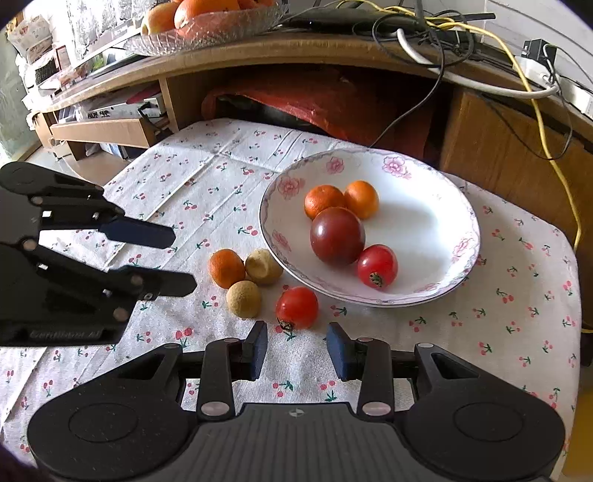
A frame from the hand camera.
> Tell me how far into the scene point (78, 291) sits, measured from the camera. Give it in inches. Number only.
3.6
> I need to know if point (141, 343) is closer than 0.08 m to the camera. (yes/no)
No.
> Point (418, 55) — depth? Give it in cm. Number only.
17.7
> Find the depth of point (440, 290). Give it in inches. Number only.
6.2
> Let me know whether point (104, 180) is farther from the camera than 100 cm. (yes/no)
No.
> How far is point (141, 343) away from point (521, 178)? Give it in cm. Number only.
39.7
